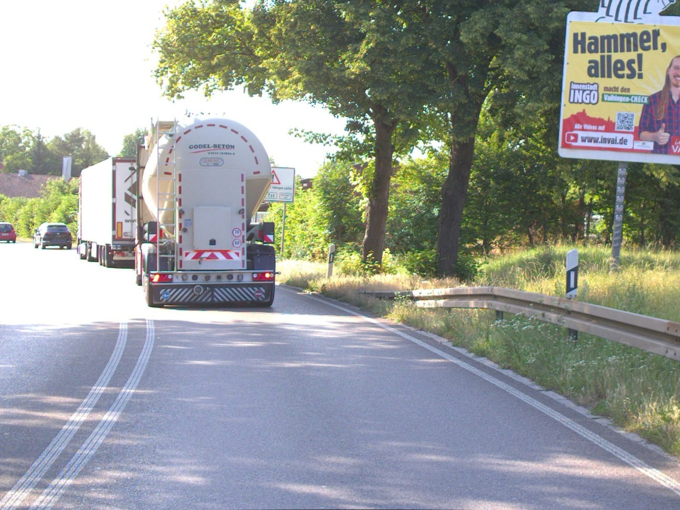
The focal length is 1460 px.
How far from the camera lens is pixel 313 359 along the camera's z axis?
57.4 feet

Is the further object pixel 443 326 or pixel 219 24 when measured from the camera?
pixel 219 24

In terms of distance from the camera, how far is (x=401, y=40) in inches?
1159

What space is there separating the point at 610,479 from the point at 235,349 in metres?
10.0

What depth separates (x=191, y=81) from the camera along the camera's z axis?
3657 cm

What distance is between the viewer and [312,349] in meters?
18.9

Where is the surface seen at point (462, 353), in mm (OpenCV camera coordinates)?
(1558, 1250, 18512)

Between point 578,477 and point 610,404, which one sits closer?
point 578,477

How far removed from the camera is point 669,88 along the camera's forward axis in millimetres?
27300

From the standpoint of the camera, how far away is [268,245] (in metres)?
28.6

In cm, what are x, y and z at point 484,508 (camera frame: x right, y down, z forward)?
(81, 141, 815)

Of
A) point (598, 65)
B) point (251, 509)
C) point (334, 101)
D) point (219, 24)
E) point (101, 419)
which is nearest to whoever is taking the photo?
point (251, 509)

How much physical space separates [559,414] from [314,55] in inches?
769

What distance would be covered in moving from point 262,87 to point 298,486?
24.9 m

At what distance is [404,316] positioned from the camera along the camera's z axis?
2520 cm

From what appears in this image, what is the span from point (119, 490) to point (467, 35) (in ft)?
75.8

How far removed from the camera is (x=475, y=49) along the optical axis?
96.3ft

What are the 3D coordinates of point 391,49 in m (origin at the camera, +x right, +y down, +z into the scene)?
(1.05, -4.17, 29.73)

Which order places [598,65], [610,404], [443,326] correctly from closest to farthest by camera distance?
[610,404]
[443,326]
[598,65]

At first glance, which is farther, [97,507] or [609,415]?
[609,415]

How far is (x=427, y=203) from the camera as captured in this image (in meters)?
49.1

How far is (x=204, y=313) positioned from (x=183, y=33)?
10.1 m

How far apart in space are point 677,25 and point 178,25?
39.1 ft
